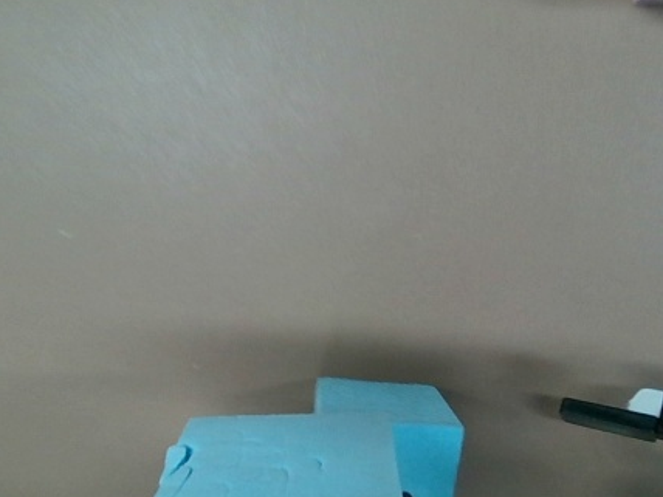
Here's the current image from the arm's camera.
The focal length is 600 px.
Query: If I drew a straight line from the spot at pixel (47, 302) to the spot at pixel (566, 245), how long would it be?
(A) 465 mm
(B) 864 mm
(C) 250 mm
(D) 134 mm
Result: C
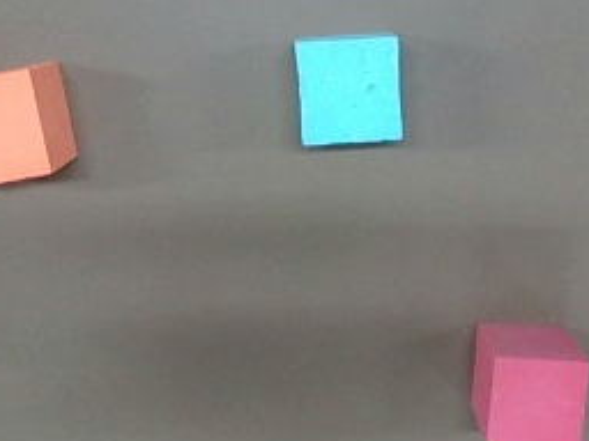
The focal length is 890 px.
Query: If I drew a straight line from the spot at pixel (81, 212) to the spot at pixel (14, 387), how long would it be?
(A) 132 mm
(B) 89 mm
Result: A
